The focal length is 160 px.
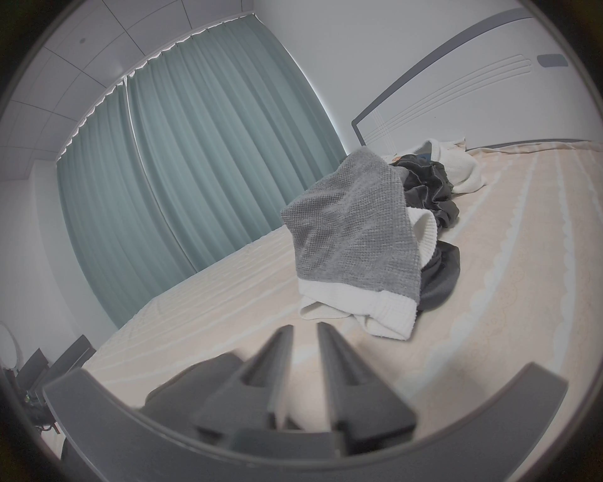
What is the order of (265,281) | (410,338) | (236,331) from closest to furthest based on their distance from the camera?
(410,338), (236,331), (265,281)

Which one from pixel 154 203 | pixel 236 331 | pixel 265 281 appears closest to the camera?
pixel 236 331

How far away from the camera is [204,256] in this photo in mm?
1280

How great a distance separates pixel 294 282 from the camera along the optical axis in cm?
26.5

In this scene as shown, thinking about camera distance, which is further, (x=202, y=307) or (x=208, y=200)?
(x=208, y=200)

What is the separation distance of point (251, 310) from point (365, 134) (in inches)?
49.90

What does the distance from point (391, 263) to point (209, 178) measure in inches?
56.80

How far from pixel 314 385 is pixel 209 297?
0.390 metres

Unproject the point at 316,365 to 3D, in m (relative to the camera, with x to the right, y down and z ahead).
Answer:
(0.013, 0.102, 0.112)

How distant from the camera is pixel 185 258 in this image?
48.35 inches

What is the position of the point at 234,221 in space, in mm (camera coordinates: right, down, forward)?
(-553, -161, 1289)

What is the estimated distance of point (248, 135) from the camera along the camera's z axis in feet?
3.934

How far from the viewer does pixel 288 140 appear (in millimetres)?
1304

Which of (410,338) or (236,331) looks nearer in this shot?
(410,338)

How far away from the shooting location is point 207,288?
0.484 m

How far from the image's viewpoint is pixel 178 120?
1002 millimetres

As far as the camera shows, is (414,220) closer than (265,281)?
Yes

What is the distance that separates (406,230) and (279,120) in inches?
62.53

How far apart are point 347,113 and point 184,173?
1.401m

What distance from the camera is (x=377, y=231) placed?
135mm

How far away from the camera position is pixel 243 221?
1309mm

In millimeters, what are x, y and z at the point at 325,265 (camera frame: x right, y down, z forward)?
(29, 29, 188)

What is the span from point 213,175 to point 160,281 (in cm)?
109.1
